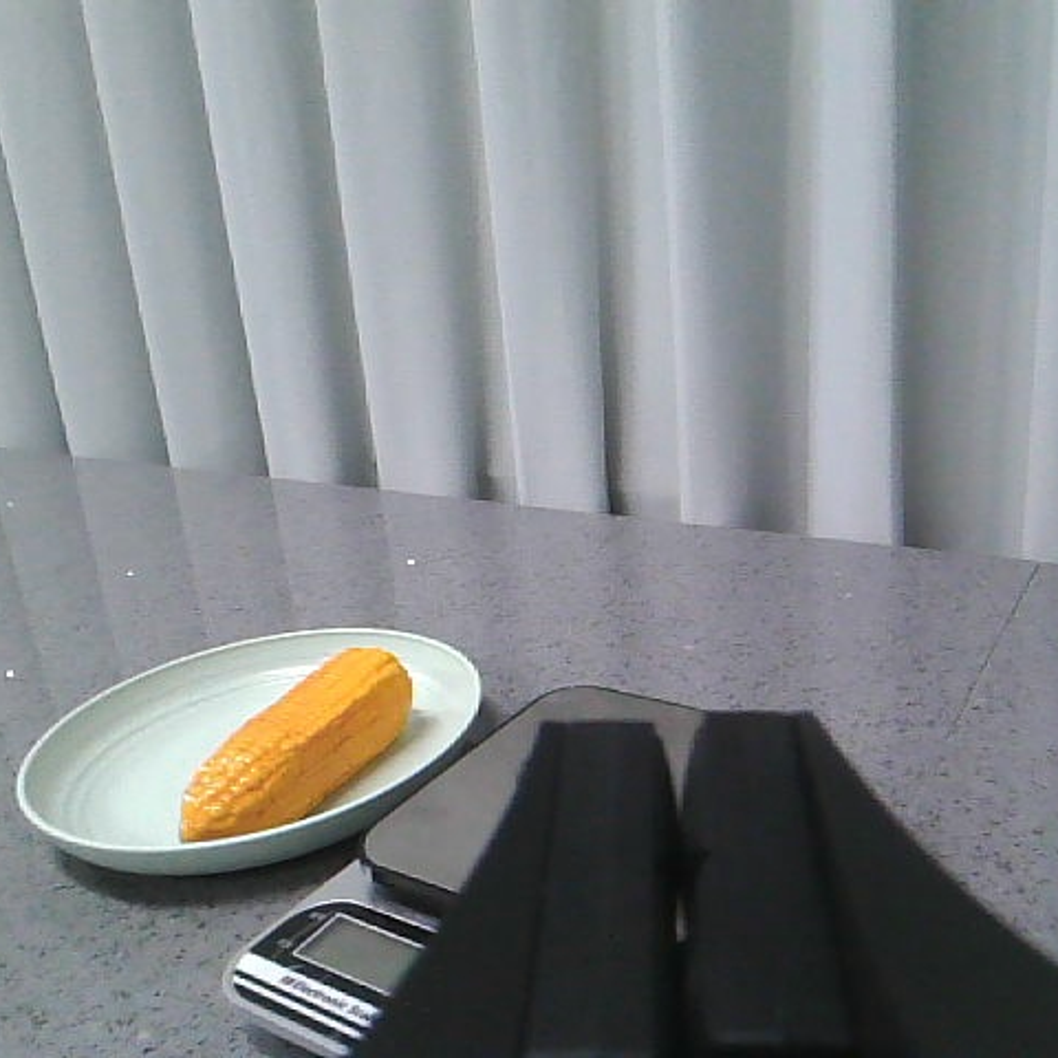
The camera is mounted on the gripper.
Need the corn's length. Round it. Answer: I'd put the corn at 12 cm.
I need the width of the corn. Round it. Answer: The corn: about 5 cm.
For this image, determine the depth of the corn. Round it. Answer: Looks like 46 cm.
